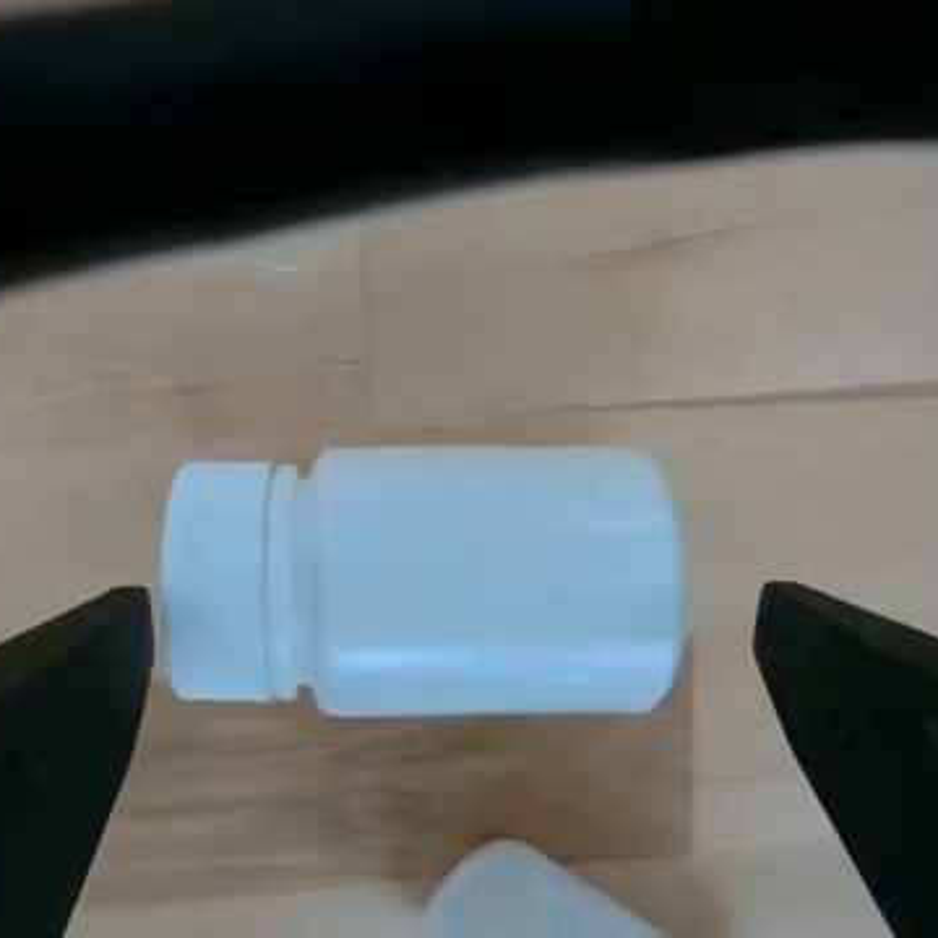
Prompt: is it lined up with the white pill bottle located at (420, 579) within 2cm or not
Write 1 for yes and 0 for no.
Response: 1

